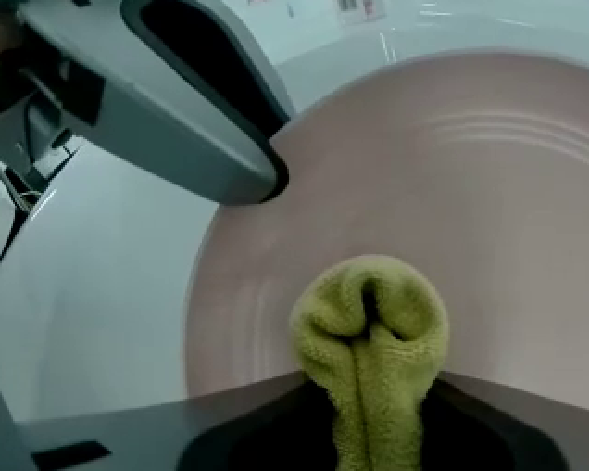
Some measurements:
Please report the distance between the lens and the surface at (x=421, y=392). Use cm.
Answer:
6.8 cm.
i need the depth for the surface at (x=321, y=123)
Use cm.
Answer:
10.1 cm.
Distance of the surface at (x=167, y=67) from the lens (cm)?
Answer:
7.7 cm.
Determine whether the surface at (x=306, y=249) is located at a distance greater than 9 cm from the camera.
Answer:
Yep.
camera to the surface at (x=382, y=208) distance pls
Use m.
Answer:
0.104 m.
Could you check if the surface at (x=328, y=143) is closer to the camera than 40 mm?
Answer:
Nope.
